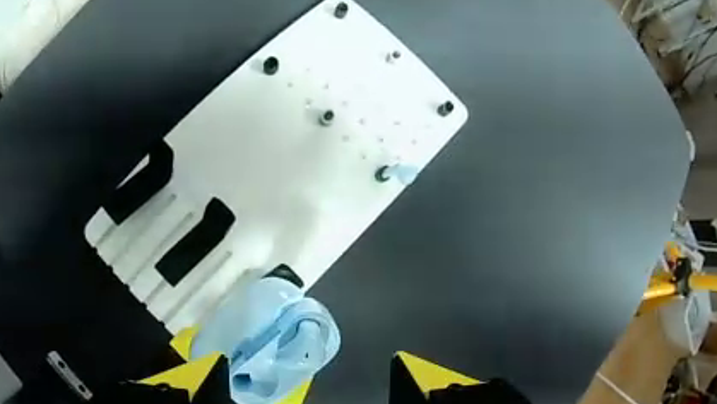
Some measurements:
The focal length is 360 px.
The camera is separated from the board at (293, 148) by 265 mm.
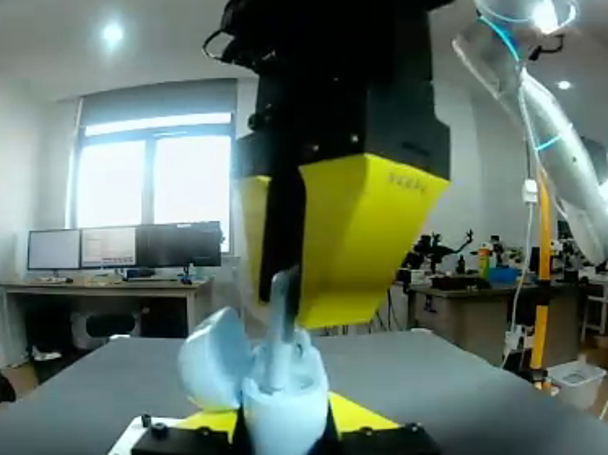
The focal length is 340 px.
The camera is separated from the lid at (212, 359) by 88 mm.
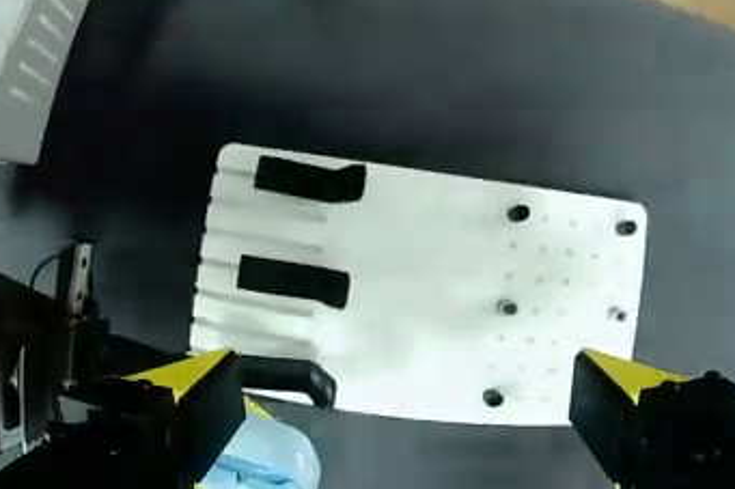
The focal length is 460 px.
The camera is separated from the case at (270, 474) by 126 mm.
